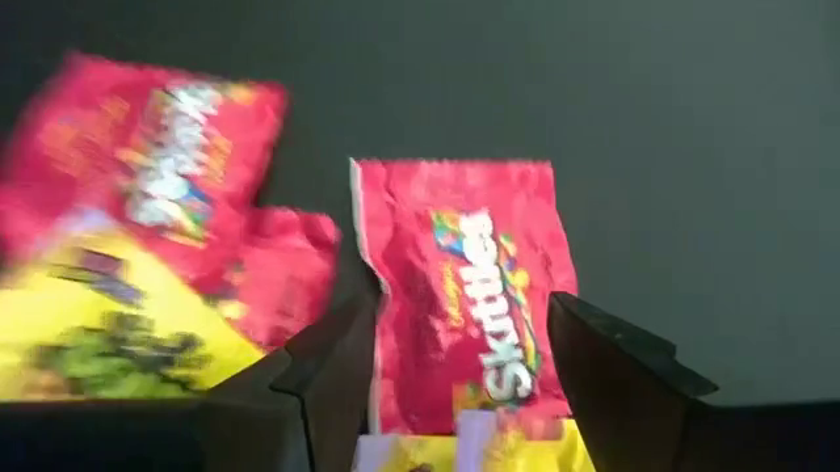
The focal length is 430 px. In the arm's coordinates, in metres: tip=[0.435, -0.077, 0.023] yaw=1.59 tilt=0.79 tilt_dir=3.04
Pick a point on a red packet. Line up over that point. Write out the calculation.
Red packet: at (479, 295)
Where the gripper would land: (453, 323)
Gap right in the image ≈ 0.009 m
Gap up in the image ≈ 0.010 m
Image right, in the arm's axes = (cos(yaw), sin(yaw)) = (cos(1.59), sin(1.59)) = (-0.019, 1.000)
Image up, in the arm's axes = (-sin(yaw), cos(yaw)) = (-1.000, -0.019)
Move = gap right × image right + gap up × image up = 0.009 × (-0.019, 1.000) + 0.010 × (-1.000, -0.019) = (-0.010, 0.009) m
Target = tip + move = (0.435, -0.077) + (-0.010, 0.009) = (0.425, -0.068) m
Distance to move = √((-0.010)² + 0.009²) = 0.013 m
Lined up already (within 0.02 m)? 0.013 < 0.02, so yes
